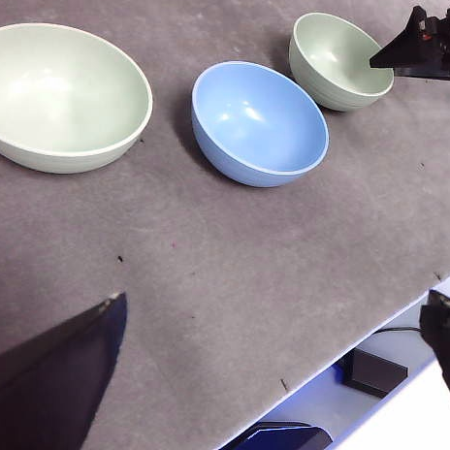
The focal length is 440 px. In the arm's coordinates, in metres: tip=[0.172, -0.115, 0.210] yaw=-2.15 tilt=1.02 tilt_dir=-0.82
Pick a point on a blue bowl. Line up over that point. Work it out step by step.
Blue bowl: at (260, 127)
Going straight down, the gripper lands at: (161, 430)
Error right in the image ≈ 0.058 m
Error up in the image ≈ 0.296 m
Image right, in the arm's axes = (cos(yaw), sin(yaw)) = (cos(-2.15), sin(-2.15)) = (-0.547, -0.837)
Image up, in the arm's axes = (-sin(yaw), cos(yaw)) = (0.837, -0.547)
Move = error right * image right + error up * image up = 0.058 * (-0.547, -0.837) + 0.296 * (0.837, -0.547) = (0.216, -0.210) m
New position = tip + move = (0.172, -0.115) + (0.216, -0.210) = (0.388, -0.325) m
Length of the move = sqrt(0.216^2 + (-0.210)^2) = 0.301 m
Lined up before moving (within 0.02 m)? 0.301 >= 0.02, so no
